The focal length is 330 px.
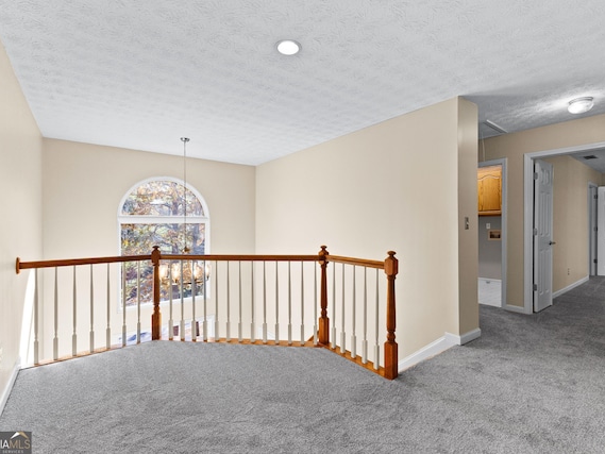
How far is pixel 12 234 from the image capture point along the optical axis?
246 cm

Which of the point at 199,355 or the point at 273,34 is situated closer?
the point at 273,34

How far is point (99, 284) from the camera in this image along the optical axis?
478 cm

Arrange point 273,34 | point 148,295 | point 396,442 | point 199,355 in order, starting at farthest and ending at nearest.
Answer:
point 148,295 > point 199,355 > point 273,34 > point 396,442

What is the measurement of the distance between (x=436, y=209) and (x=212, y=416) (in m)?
2.61

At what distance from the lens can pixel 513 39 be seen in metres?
2.09

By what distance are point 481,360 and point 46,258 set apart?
5221 mm

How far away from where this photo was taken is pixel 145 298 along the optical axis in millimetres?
5318

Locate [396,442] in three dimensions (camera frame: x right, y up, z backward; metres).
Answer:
(0.49, -1.12, -1.69)

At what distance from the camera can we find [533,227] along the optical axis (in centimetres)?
405

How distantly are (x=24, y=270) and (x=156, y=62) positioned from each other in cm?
224

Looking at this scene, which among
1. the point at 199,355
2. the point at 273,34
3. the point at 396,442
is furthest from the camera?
the point at 199,355

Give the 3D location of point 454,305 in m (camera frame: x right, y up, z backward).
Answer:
(1.43, -0.74, -3.06)

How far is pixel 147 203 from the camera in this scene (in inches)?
208

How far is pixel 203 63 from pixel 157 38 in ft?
1.23

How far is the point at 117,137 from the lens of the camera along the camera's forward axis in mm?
4360

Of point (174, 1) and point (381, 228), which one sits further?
point (381, 228)

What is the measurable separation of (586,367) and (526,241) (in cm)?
188

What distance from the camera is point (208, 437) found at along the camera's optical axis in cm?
175

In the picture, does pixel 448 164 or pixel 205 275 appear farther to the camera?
pixel 205 275

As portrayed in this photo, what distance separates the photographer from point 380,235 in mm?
3902

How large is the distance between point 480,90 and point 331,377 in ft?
8.93

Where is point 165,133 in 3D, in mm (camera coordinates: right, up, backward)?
(-1738, 1187, -4149)
